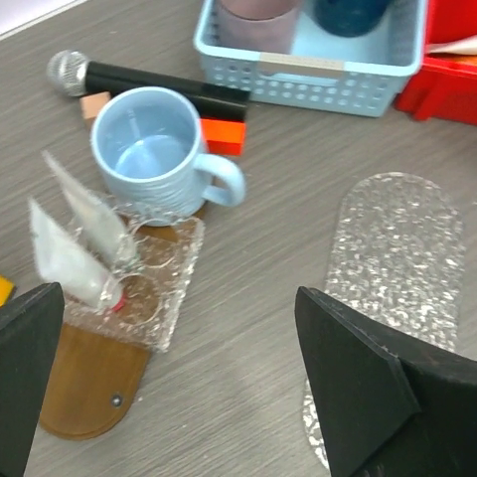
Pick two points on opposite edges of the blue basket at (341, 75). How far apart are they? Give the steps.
Actual size ≈ 20.4 cm
Edges: (201, 58), (421, 58)
Apparent size = 421 - 201 = 220 px
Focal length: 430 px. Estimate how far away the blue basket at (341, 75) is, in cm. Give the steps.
Distance from the camera = focal length * actual size / apparent size = 430 * 20.4 / 220 = 39.9 cm
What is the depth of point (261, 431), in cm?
36.7
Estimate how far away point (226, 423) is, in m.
0.37
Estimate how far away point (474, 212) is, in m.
0.42
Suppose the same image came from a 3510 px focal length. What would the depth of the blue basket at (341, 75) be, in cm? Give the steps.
Distance from the camera = focal length * actual size / apparent size = 3510 * 20.4 / 220 = 325.5 cm
